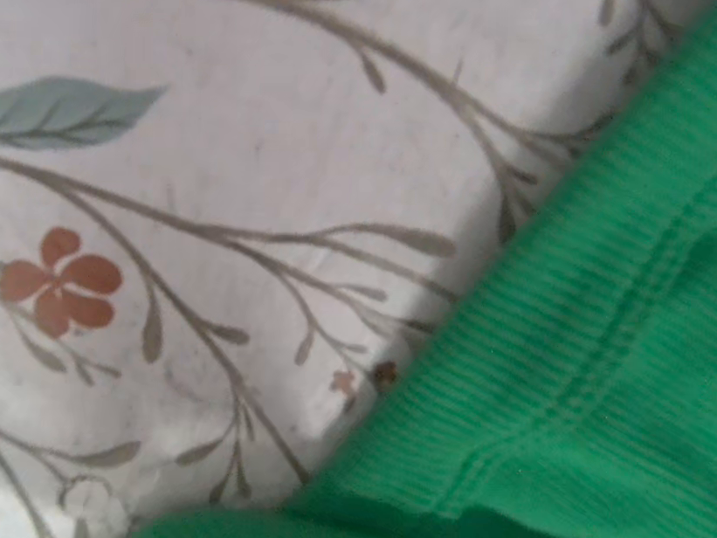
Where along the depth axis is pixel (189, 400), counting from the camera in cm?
8.6 cm
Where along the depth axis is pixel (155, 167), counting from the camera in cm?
7.1 cm
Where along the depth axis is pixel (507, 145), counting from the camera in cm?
8.0 cm
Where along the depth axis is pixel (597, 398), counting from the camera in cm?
9.3 cm
